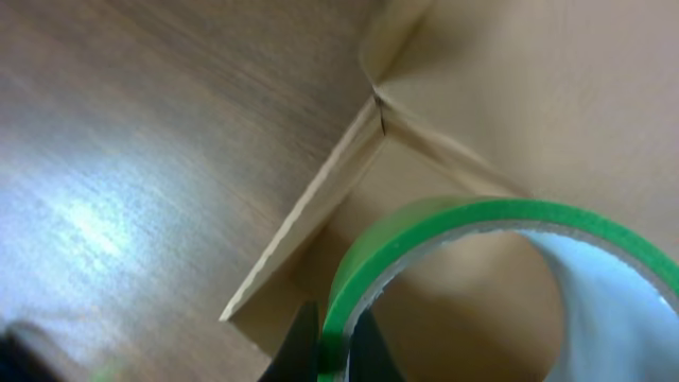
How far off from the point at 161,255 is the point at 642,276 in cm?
30.7

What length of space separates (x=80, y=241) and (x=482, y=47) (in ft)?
1.148

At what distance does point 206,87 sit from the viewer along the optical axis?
28.1cm

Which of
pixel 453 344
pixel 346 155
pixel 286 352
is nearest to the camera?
pixel 286 352

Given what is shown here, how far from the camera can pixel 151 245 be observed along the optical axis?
292 millimetres

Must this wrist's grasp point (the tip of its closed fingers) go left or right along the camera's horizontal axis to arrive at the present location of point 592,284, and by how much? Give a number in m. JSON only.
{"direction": "right", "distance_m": 0.075}

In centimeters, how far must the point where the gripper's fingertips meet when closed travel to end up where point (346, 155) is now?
9.2

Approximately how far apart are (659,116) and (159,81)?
0.323 metres

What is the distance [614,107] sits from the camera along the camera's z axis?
137 mm

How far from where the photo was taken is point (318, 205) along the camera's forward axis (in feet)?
0.641

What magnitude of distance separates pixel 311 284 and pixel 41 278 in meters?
0.257

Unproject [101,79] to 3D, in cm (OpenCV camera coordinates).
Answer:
(-20.7, -9.8, 30.0)

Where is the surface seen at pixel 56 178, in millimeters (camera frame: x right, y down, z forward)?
(-254, -10, 310)

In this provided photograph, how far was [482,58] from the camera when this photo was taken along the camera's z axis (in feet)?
0.480

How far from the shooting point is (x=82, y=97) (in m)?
0.304

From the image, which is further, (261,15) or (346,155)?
(261,15)

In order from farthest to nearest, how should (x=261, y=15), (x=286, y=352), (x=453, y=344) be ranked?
(x=261, y=15) > (x=453, y=344) > (x=286, y=352)

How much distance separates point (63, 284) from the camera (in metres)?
0.310

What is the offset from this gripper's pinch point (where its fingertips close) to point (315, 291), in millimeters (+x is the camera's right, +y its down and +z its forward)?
(-16, 43, 170)

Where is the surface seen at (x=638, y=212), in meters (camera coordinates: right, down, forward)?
(0.121, 0.009, 0.136)

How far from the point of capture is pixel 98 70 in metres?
0.300

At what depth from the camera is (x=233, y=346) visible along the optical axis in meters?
0.279

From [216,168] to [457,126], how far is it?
0.199m

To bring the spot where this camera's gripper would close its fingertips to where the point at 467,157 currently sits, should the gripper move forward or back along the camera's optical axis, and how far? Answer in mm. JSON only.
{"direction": "forward", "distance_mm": 55}

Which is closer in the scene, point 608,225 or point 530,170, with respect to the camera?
point 608,225

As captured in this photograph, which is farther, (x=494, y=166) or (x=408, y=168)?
(x=408, y=168)

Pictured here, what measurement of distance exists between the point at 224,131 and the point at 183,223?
0.084 m
